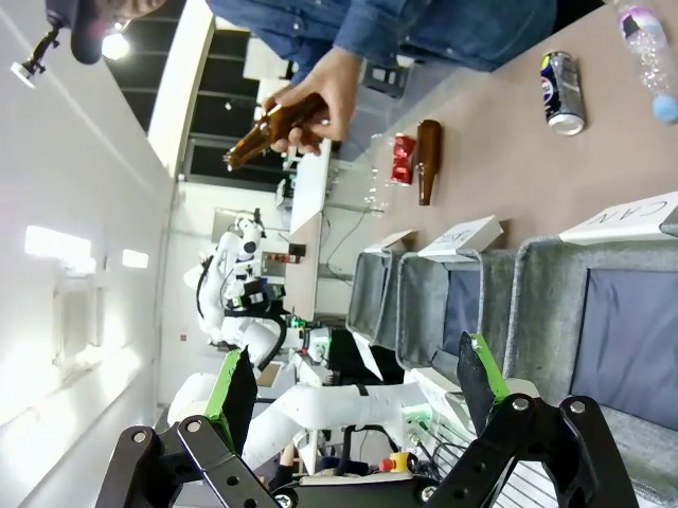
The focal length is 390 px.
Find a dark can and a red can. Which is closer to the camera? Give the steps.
Dark can: pixel (561, 94), depth: about 38.7 cm
Red can: pixel (403, 159), depth: about 81.6 cm
Compare the depths: 38.7 < 81.6
Closer: dark can
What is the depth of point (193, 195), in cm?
514.5
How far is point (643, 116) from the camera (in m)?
0.298
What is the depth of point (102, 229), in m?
3.084
